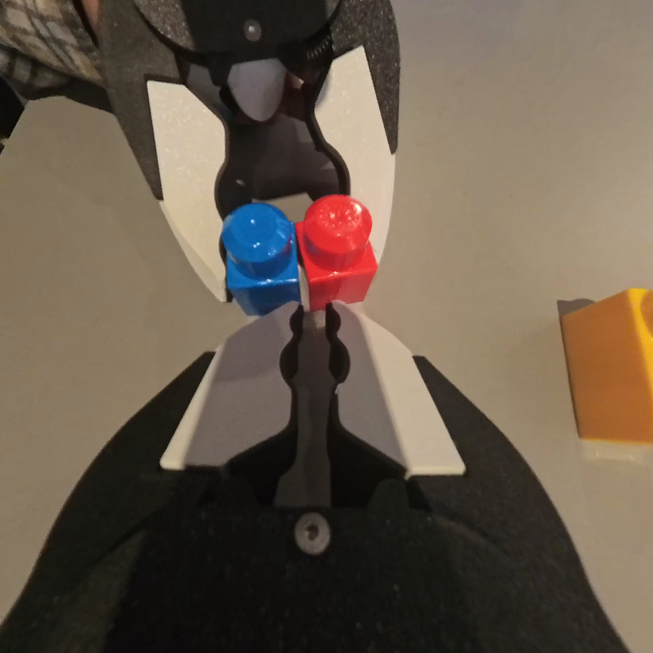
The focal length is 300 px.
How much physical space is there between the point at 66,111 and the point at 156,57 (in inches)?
6.52

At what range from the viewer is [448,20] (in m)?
0.243

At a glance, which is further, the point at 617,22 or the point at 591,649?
the point at 617,22

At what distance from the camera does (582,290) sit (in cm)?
17.5

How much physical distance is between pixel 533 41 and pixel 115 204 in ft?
1.079

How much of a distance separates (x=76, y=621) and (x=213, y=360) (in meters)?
0.059

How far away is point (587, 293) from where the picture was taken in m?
0.175

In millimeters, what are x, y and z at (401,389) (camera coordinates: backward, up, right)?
(-83, -18, 21)

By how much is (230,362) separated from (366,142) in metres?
0.109

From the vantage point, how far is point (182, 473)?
6.1cm

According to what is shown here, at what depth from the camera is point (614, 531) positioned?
13.9 cm

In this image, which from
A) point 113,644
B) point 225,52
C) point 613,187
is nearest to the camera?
point 113,644

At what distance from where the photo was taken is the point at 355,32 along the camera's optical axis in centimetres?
11.2

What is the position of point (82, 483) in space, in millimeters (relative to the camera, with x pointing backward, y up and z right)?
(-58, -32, -49)

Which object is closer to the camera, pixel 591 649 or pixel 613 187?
pixel 591 649

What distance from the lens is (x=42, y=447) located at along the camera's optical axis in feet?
0.451

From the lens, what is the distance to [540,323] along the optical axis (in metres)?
0.168

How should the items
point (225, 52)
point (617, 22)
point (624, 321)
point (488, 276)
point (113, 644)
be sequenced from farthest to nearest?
point (617, 22), point (488, 276), point (624, 321), point (225, 52), point (113, 644)

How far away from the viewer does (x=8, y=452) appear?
0.446 ft

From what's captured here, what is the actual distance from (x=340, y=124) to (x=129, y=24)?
78mm

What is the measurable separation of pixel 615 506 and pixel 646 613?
0.039m

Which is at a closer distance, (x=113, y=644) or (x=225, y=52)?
(x=113, y=644)

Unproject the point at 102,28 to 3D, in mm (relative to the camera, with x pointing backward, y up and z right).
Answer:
(-96, 98, -74)
